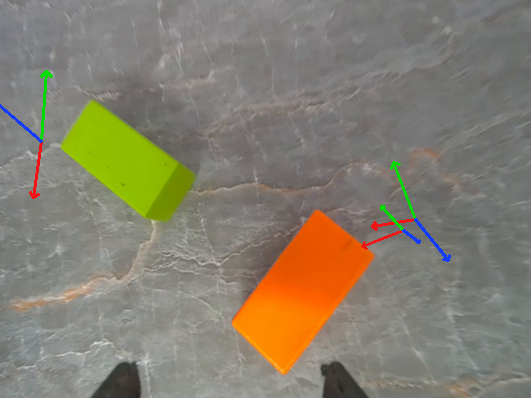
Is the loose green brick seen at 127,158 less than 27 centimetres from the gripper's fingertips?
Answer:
yes
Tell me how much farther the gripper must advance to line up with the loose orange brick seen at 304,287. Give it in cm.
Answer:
4.9
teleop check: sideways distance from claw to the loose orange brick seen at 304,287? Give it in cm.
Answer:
right 3.3
